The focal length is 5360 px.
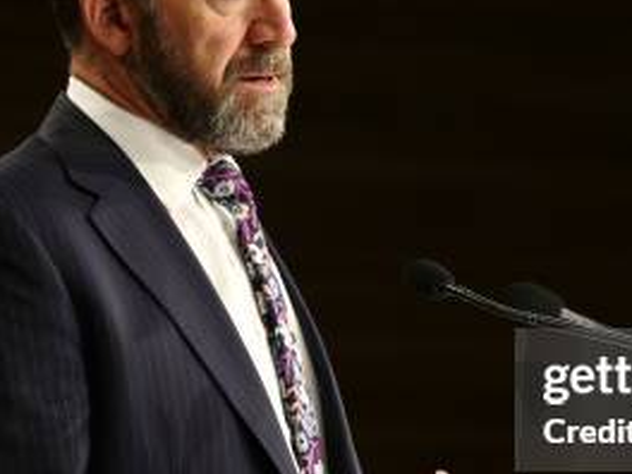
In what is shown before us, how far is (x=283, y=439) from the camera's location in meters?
5.14

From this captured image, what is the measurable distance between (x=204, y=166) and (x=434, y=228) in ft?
17.6

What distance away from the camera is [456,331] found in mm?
11013

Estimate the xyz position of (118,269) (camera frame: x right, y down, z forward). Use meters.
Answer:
(-0.19, 0.03, 5.08)

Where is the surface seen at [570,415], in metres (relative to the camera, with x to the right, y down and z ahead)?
(0.52, 0.36, 10.88)

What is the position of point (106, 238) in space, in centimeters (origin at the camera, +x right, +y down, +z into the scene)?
(-20, 0, 510)

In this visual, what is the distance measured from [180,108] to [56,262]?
0.54m

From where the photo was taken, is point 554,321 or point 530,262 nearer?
point 554,321

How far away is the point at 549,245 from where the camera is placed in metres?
11.0

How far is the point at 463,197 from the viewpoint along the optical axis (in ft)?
36.0

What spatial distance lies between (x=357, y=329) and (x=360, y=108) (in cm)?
45

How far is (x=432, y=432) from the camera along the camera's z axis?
10967 millimetres

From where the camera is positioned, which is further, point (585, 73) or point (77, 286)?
point (585, 73)

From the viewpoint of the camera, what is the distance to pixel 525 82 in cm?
1106

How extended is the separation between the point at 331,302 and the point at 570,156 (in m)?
0.58

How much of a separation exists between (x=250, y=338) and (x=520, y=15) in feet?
18.9

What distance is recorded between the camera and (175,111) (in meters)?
5.51

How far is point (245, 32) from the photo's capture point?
5.52 meters

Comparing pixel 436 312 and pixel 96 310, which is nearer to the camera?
pixel 96 310

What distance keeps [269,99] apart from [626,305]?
5436mm

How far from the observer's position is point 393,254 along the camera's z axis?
11014 millimetres
